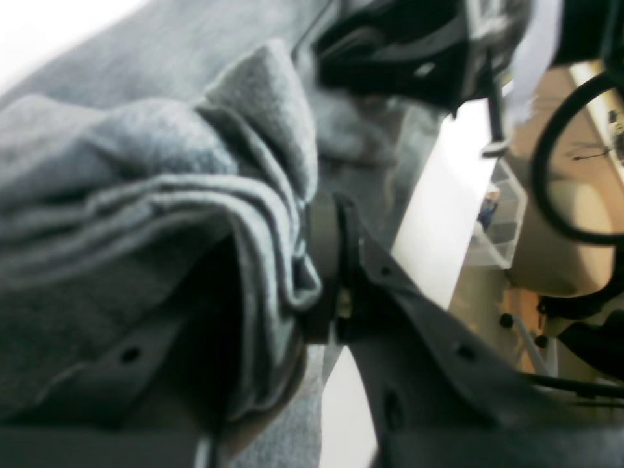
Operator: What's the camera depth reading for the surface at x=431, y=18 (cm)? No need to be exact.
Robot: 19cm.
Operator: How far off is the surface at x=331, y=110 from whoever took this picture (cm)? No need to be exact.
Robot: 21cm.
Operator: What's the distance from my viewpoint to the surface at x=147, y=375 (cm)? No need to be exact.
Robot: 6cm.
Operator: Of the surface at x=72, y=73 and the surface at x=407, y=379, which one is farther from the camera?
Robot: The surface at x=72, y=73.
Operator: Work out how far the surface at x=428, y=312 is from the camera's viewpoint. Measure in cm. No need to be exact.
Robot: 7cm.
